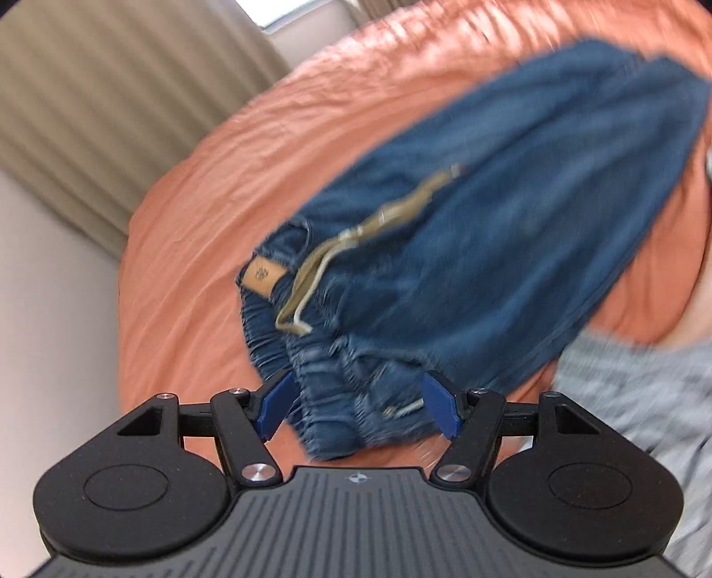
> Estimate the distance that separates the tan drawstring at (356, 240) and the elastic waistband at (321, 369).
about 6 inches
> Give me the depth of the tan drawstring at (356, 240).
about 14 inches
> Camera distance of the orange bed at (187, 248)?
about 25 inches
> camera to point (626, 356) distance pls
about 7 inches
> camera to the elastic waistband at (321, 369) distance pls
about 11 inches
> Looking at this photo, is point (150, 250) or point (267, 505) farther from where the picture was taken?
point (150, 250)
